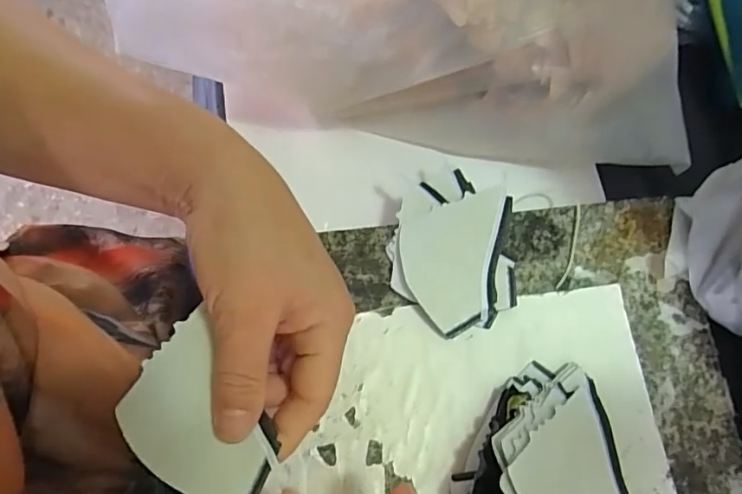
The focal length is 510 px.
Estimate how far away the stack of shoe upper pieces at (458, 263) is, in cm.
31.3
